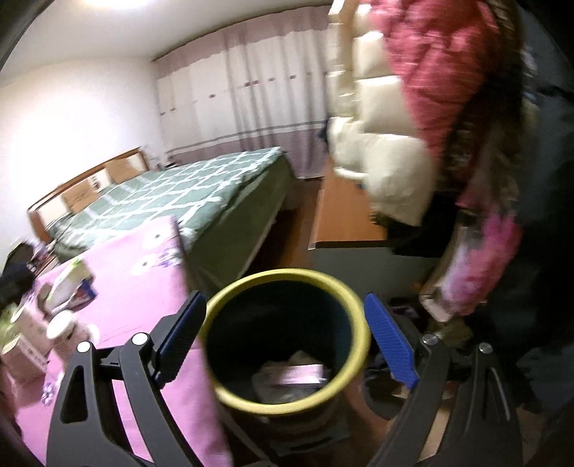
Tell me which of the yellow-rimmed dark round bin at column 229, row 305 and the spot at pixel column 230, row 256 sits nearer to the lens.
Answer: The yellow-rimmed dark round bin at column 229, row 305.
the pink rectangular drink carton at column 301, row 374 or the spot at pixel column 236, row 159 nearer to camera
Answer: The pink rectangular drink carton at column 301, row 374.
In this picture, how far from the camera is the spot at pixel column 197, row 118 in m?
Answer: 2.78 metres.
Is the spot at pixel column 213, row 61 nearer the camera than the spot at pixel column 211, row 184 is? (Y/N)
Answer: N.
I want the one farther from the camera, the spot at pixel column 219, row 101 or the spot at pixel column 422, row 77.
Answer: The spot at pixel column 219, row 101.
